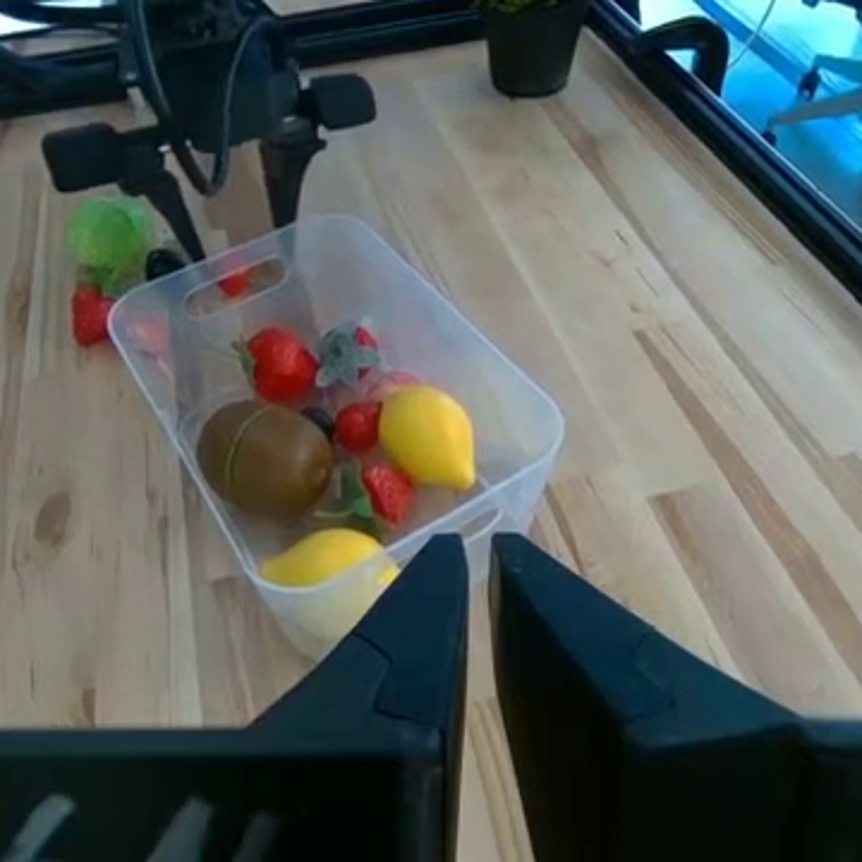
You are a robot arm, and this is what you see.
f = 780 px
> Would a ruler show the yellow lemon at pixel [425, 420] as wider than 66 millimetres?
No
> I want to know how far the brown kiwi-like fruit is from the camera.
355 millimetres
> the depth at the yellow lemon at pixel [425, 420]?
331 millimetres
